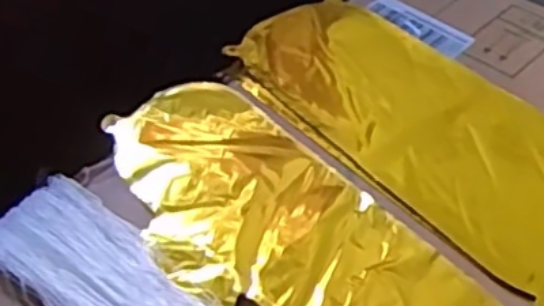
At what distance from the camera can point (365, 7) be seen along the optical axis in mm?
687

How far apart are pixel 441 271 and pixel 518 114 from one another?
15.5cm

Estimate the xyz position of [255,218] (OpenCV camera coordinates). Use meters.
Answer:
(-0.011, 0.042, 0.530)

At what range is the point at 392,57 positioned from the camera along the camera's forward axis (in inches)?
24.93

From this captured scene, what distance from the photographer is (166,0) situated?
1071 millimetres

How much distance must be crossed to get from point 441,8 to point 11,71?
555 millimetres

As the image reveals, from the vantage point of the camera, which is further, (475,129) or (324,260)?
(475,129)

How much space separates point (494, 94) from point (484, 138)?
0.162ft

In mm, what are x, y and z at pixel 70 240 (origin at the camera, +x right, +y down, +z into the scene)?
(-129, 56, 532)

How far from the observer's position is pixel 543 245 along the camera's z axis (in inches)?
19.18

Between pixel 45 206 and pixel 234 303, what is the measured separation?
157 millimetres

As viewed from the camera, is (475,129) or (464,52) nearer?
(475,129)

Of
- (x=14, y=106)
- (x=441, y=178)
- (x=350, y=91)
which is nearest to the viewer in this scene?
(x=441, y=178)

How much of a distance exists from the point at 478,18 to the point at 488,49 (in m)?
0.043

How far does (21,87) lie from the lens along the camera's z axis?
1.020 m

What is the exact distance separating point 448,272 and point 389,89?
17.6 cm

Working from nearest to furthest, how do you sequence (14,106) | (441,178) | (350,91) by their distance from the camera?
(441,178), (350,91), (14,106)

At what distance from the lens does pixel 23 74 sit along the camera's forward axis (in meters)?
1.012

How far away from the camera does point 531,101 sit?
22.84 inches

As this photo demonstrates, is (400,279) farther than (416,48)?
No

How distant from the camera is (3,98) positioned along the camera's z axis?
1.011 meters

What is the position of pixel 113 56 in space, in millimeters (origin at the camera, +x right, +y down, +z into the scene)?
(-206, -126, 1078)

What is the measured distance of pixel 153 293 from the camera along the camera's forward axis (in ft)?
1.593
